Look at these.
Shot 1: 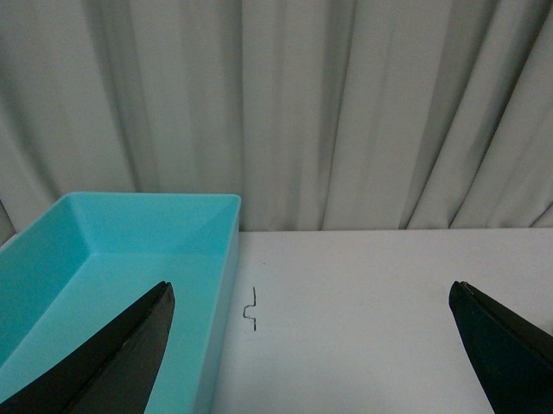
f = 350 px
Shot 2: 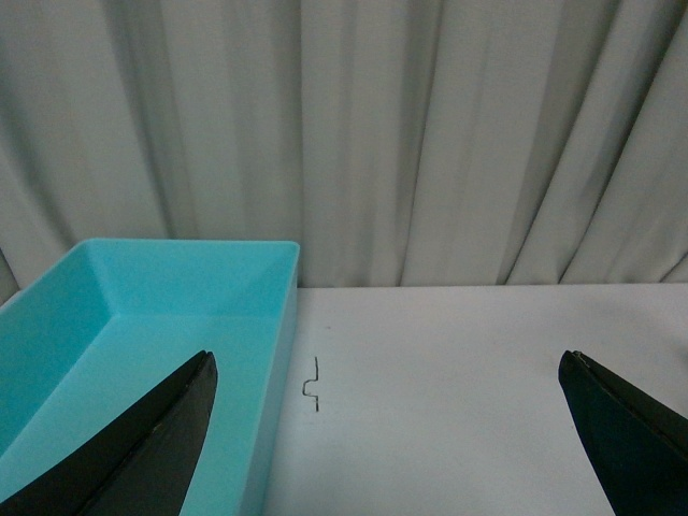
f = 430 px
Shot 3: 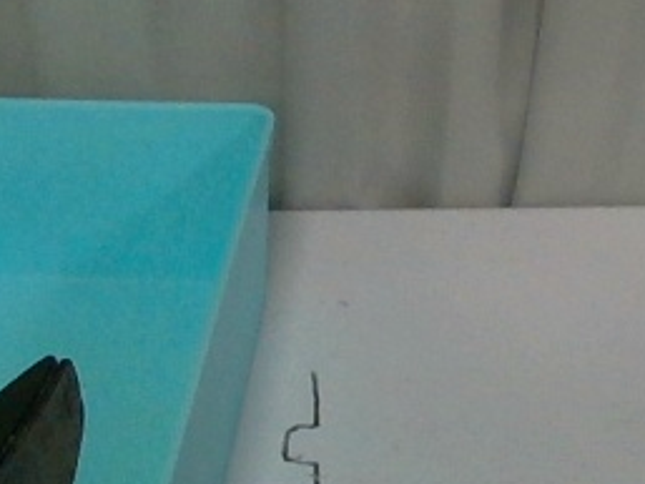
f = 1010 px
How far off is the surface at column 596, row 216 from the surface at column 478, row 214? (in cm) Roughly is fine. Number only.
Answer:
7
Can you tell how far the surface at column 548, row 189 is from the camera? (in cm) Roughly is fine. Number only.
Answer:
55
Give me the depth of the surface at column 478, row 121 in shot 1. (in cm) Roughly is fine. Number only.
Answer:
46
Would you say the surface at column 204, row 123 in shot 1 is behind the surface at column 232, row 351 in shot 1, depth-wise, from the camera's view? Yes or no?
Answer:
Yes.
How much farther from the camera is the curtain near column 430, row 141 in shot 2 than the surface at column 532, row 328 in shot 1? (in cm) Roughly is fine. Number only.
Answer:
36
